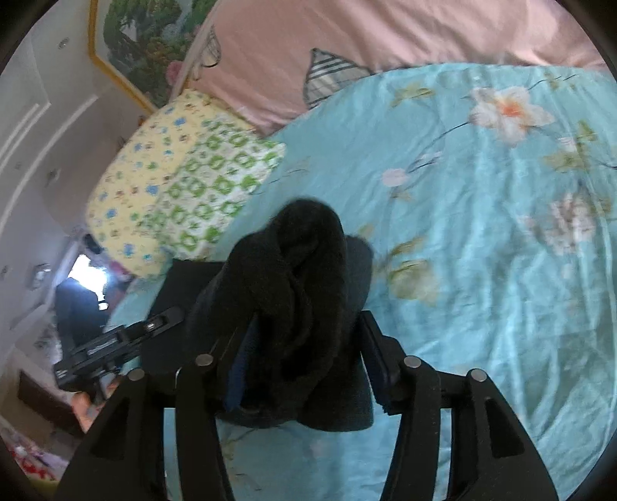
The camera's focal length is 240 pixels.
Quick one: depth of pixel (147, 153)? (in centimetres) 48.7
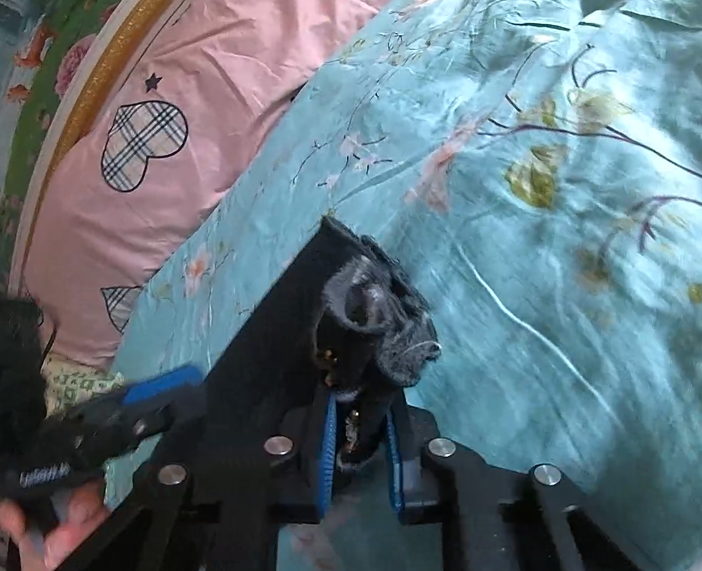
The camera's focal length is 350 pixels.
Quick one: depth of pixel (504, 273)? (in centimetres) 11.4
